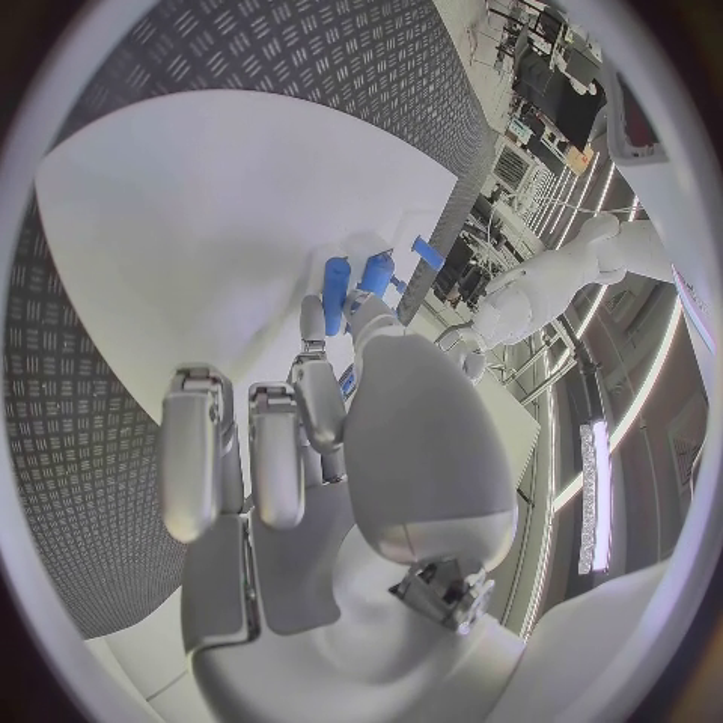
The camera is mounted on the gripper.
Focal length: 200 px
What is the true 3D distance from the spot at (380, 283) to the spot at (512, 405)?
Around 130.3 centimetres
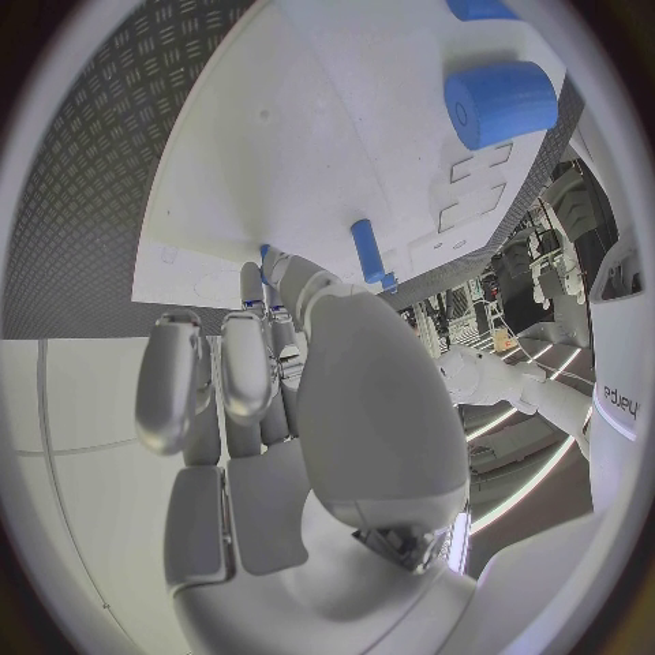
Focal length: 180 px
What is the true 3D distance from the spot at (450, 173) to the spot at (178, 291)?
Around 26.1 centimetres
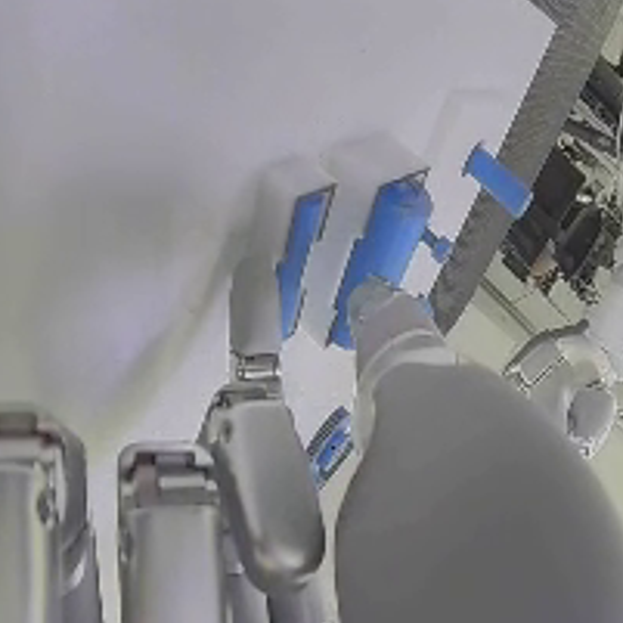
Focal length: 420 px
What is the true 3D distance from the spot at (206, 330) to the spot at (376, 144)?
Around 8.2 centimetres
